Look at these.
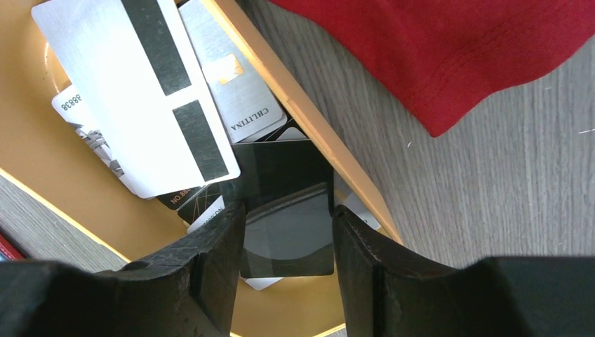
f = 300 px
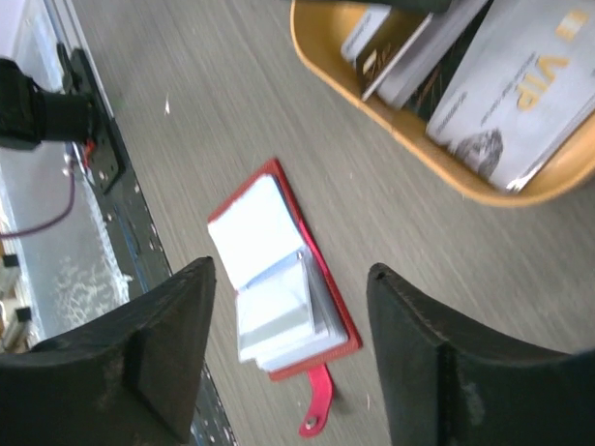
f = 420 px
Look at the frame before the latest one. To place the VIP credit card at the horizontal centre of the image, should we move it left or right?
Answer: right
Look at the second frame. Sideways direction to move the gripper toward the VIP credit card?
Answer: right
